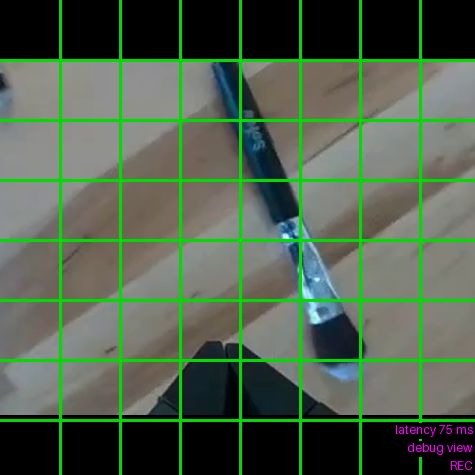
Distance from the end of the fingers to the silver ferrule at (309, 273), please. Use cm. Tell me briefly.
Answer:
Looks like 10.1 cm.
